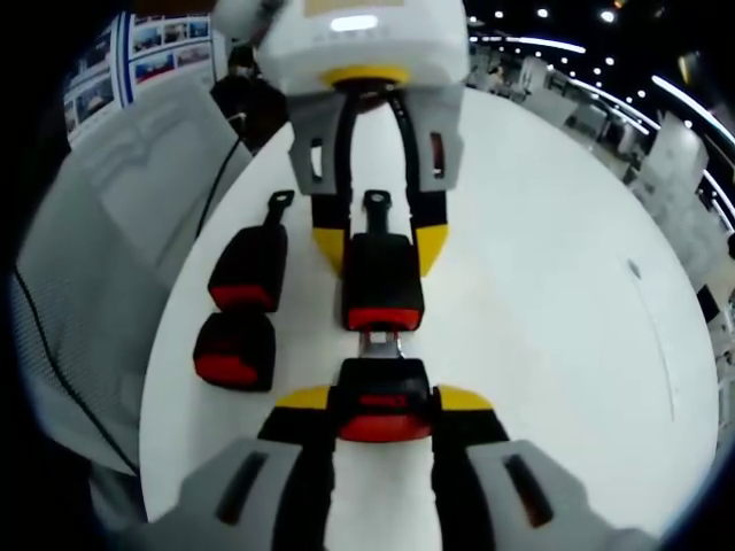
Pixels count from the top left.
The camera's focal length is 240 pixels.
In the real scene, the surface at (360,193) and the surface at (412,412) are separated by 0.22 m, point to point.
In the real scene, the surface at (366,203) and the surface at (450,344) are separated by 0.15 m, point to point.
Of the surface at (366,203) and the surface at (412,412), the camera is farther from the surface at (366,203).
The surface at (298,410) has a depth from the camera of 0.08 m.
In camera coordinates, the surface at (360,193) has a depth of 0.25 m.
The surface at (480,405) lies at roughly 0.08 m from the camera.
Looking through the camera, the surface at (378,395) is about 0.11 m away.
